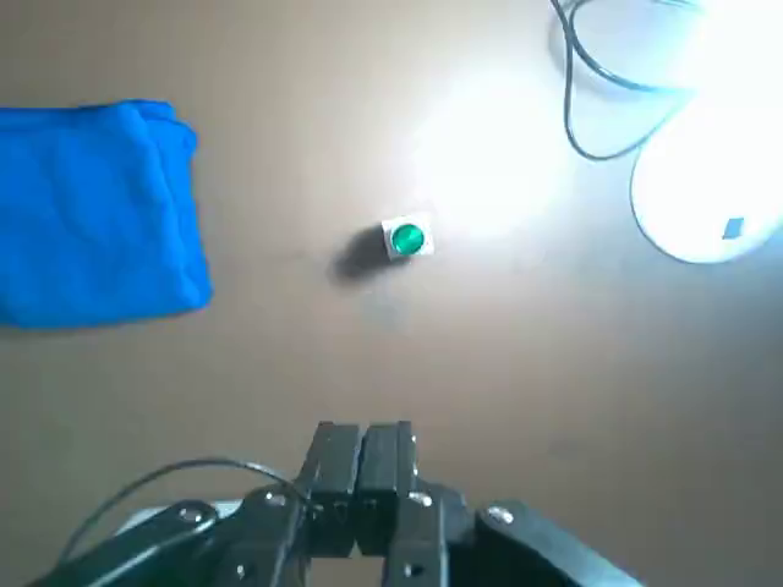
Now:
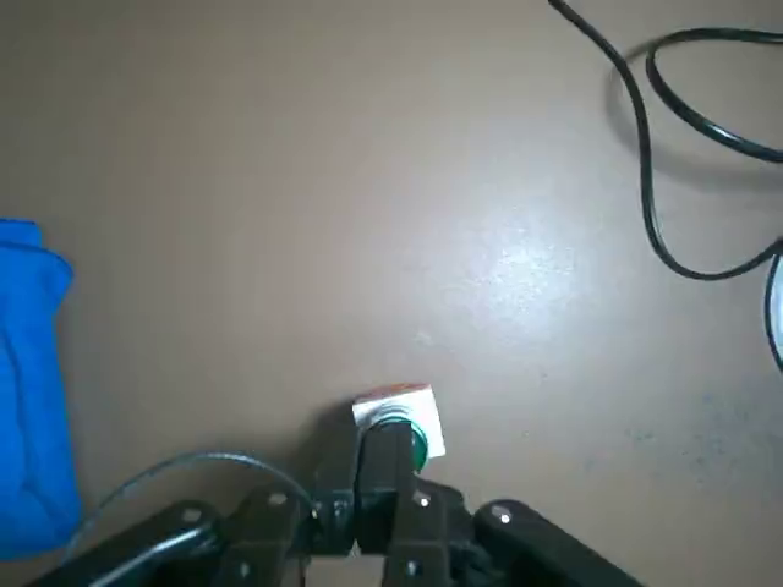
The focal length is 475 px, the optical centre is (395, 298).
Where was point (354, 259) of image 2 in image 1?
[380, 138]
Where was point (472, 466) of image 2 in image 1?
[447, 270]
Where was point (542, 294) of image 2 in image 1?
[496, 165]
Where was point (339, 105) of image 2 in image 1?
[373, 31]
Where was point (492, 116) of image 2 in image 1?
[473, 45]
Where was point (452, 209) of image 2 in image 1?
[443, 107]
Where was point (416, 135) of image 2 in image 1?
[423, 55]
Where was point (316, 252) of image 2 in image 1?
[356, 132]
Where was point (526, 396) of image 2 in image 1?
[482, 229]
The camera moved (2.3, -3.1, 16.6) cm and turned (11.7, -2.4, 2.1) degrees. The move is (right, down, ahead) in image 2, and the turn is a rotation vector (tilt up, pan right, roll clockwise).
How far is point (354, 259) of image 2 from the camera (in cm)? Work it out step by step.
Same point in image 1: (380, 138)
Lens distortion: small
With the camera's turn undone = (380, 138) rotated by (-11.7, 2.4, -2.1) degrees = (396, 241)
Disparity in x = 396 - 354 = 42 px
Pixels from centre = 396 - 395 = 1 px
Depth = (focal length · move right - pixels from centre · move ahead) / disparity = (475 · 2.3 - 1 · 16.6) / 42 = (1092.5 - 16.6) / 42 = 1075.9 / 42 = 25.6 cm
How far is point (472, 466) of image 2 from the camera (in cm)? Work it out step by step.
Same point in image 1: (447, 270)
Lens distortion: small
With the camera's turn undone = (447, 270) rotated by (-11.7, 2.4, -2.1) degrees = (469, 365)
Disparity in y = 365 - 466 = -101 px
Pixels from centre = 365 - 298 = 67 px
Depth = (focal length · move down - pixels from centre · move ahead) / disparity = (475 · (-3.1) - 67 · 16.6) / (-101) = (-1472.5 - 1112.2) / (-101) = -2584.7 / (-101) = 25.6 cm
